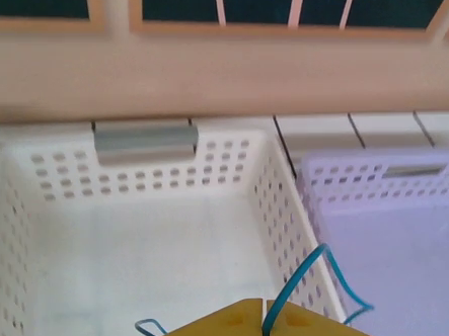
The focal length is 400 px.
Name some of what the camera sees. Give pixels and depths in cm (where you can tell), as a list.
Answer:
- white basket (127,183): 35.8 cm
- blue cable (291,288)

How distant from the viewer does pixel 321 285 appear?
10.49 inches

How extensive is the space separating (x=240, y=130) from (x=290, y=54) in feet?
0.423

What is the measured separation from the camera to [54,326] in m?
0.298

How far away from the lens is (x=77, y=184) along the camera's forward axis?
13.33 inches

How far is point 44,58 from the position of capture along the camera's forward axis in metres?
0.366

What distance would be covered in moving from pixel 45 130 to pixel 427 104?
1.566 ft

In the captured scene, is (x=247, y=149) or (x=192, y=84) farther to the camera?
(x=192, y=84)

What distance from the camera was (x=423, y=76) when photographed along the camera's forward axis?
49.1cm

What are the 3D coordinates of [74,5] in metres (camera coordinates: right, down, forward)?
(-0.121, -0.131, 0.335)

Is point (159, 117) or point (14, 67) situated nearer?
point (14, 67)

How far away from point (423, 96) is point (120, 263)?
43.5cm

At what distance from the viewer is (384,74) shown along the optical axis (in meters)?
0.473

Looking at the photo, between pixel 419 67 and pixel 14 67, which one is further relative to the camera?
pixel 419 67

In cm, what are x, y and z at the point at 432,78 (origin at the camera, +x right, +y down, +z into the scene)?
(26.7, -11.6, 49.6)

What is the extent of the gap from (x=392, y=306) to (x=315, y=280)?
119 millimetres

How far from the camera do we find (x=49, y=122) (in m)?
0.422

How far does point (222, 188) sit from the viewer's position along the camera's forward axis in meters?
0.386
